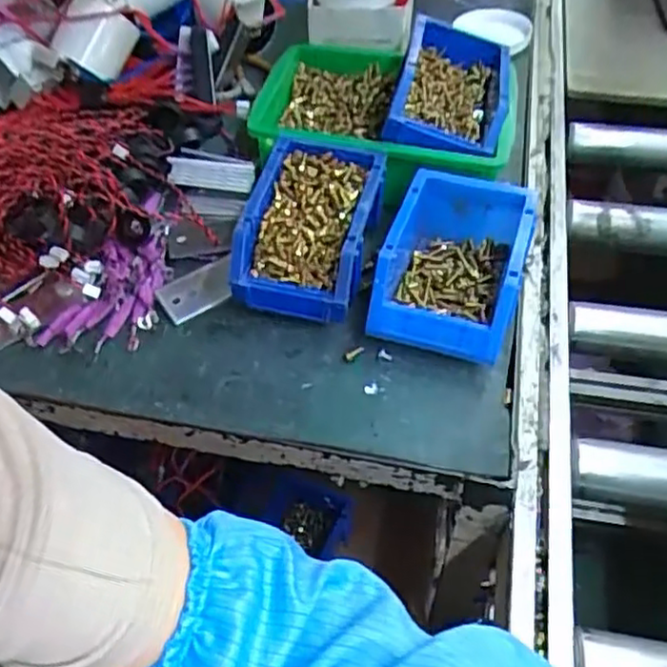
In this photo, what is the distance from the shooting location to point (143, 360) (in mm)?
557

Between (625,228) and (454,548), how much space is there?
1.317 feet

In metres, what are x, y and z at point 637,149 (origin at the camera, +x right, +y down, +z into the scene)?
(0.370, -0.224, 0.818)

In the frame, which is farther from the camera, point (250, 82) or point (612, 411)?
point (612, 411)

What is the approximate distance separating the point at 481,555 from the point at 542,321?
21.4 cm

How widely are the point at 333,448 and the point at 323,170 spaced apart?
0.833 ft

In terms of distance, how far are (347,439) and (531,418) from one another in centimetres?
15.2

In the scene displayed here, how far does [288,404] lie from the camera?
0.528 m

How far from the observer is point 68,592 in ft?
0.763

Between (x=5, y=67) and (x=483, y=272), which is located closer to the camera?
(x=483, y=272)

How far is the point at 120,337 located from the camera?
56.4cm

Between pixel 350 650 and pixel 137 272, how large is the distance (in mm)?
404

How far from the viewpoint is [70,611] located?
23.3cm

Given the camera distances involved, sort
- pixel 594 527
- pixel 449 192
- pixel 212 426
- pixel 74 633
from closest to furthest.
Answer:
pixel 74 633 → pixel 212 426 → pixel 449 192 → pixel 594 527

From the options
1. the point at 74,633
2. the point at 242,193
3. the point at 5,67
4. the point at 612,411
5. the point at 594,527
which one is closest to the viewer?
the point at 74,633

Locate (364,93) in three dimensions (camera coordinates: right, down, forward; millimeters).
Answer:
(33, -254, 712)

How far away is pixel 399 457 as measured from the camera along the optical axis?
1.625ft

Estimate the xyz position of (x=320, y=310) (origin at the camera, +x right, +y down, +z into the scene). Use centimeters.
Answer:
(-1.1, -1.9, 55.4)

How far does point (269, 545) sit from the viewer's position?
29.8 cm

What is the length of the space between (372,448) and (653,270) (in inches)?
18.40

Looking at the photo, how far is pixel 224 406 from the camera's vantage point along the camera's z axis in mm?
517

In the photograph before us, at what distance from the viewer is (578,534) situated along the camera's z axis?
118.6cm

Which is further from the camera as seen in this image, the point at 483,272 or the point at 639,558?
the point at 639,558
